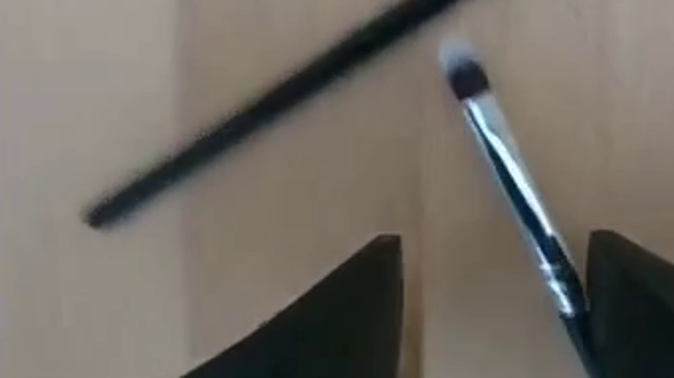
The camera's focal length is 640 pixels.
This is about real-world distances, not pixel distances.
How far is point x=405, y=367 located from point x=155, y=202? About 5.9 cm apart.
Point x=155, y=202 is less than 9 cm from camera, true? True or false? False
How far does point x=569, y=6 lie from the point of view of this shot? It's 10.7 cm away.
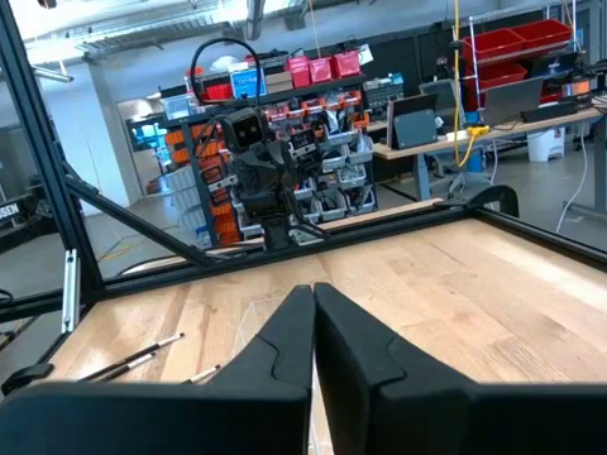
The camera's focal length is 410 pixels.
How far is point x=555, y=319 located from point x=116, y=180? About 458.2 cm apart.
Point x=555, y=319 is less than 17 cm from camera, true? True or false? False
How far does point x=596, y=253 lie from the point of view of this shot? It's 53.6 cm away.
